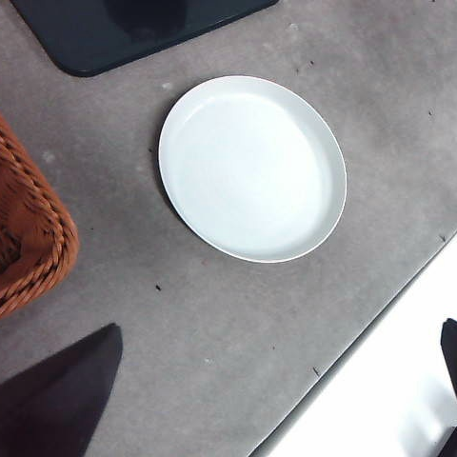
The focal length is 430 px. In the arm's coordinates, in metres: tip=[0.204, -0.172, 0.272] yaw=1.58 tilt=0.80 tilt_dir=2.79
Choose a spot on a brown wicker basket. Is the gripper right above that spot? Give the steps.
Brown wicker basket: at (25, 245)
Going straight down, the gripper lands at: (173, 377)
Gap right in the image ≈ -0.116 m
Gap up in the image ≈ 0.087 m
Image right, in the arm's axes = (cos(yaw), sin(yaw)) = (cos(1.58), sin(1.58)) = (-0.009, 1.000)
Image up, in the arm's axes = (-sin(yaw), cos(yaw)) = (-1.000, -0.009)
Move = gap right * image right + gap up * image up = -0.116 * (-0.009, 1.000) + 0.087 * (-1.000, -0.009) = (-0.086, -0.117) m
Goal = tip + move = (0.204, -0.172) + (-0.086, -0.117) = (0.118, -0.289) m
Length of the move = sqrt((-0.086)^2 + (-0.117)^2) = 0.145 m
Lined up (within 0.02 m)? 0.145 >= 0.02, so no
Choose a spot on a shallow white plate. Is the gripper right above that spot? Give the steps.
Shallow white plate: at (253, 170)
Going straight down, the gripper lands at: (173, 377)
Gap right in the image ≈ 0.057 m
Gap up in the image ≈ 0.190 m
Image right, in the arm's axes = (cos(yaw), sin(yaw)) = (cos(1.58), sin(1.58)) = (-0.009, 1.000)
Image up, in the arm's axes = (-sin(yaw), cos(yaw)) = (-1.000, -0.009)
Move = gap right * image right + gap up * image up = 0.057 * (-0.009, 1.000) + 0.190 * (-1.000, -0.009) = (-0.191, 0.055) m
Goal = tip + move = (0.204, -0.172) + (-0.191, 0.055) = (0.013, -0.117) m
Length of the move = sqrt((-0.191)^2 + 0.055^2) = 0.199 m
Lined up (within 0.02 m)? 0.199 >= 0.02, so no
